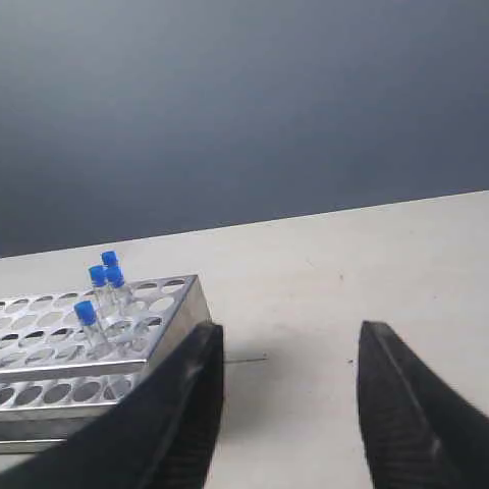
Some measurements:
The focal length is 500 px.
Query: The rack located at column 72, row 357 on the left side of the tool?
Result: Yes
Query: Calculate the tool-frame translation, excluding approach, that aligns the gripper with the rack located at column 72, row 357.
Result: You'd move 6.2in to the left and 5.9in down.
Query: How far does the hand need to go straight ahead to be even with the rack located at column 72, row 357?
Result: Something like 8.4in.
